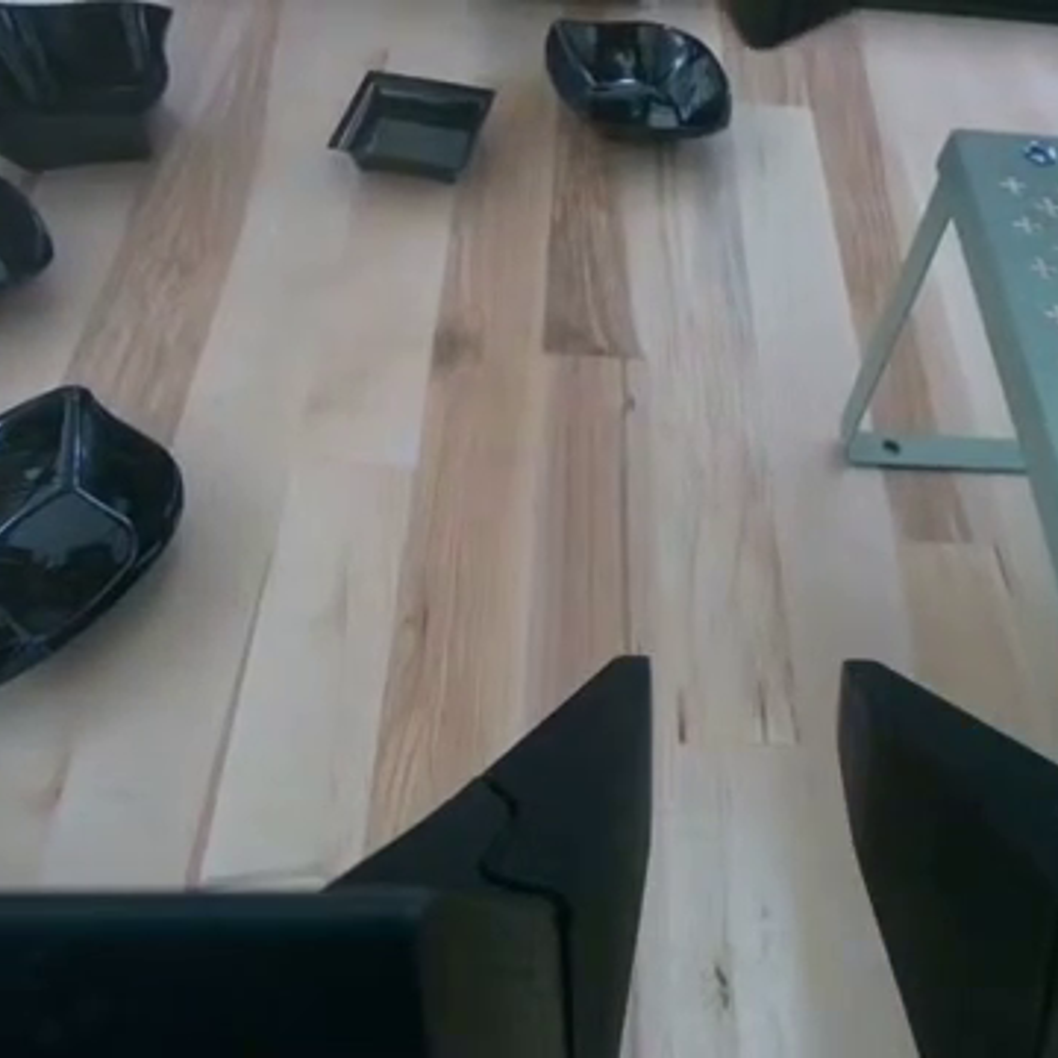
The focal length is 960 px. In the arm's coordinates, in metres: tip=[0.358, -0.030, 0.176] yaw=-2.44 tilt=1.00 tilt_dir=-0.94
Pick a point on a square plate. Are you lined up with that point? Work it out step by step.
Square plate: pixel (409, 121)
Going straight down, the gripper lands at: (620, 1008)
Offset right in the picture: about -0.110 m
Offset up in the picture: about 0.369 m
Picture right, in the arm's axes = (cos(yaw), sin(yaw)) = (cos(-2.44), sin(-2.44)) = (-0.764, -0.645)
Picture up, in the arm's axes = (-sin(yaw), cos(yaw)) = (0.645, -0.764)
Move = offset right * picture right + offset up * picture up = -0.110 * (-0.764, -0.645) + 0.369 * (0.645, -0.764) = (0.322, -0.211) m
Target = tip + move = (0.358, -0.030) + (0.322, -0.211) = (0.680, -0.241) m
Length of the move = sqrt(0.322^2 + (-0.211)^2) = 0.385 m
Lined up (within 0.02 m)? 0.385 >= 0.02, so no
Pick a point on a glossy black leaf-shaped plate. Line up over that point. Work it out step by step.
Glossy black leaf-shaped plate: pixel (19, 533)
Going straight down, the gripper lands at: (620, 1008)
Offset right in the picture: about -0.202 m
Offset up in the picture: about 0.136 m
Picture right, in the arm's axes = (cos(yaw), sin(yaw)) = (cos(-2.44), sin(-2.44)) = (-0.764, -0.645)
Picture up, in the arm's axes = (-sin(yaw), cos(yaw)) = (0.645, -0.764)
Move = offset right * picture right + offset up * picture up = -0.202 * (-0.764, -0.645) + 0.136 * (0.645, -0.764) = (0.242, 0.026) m
Target = tip + move = (0.358, -0.030) + (0.242, 0.026) = (0.600, -0.004) m
Length of the move = sqrt(0.242^2 + 0.026^2) = 0.243 m
Lined up before the move (within 0.02 m)? 0.243 >= 0.02, so no
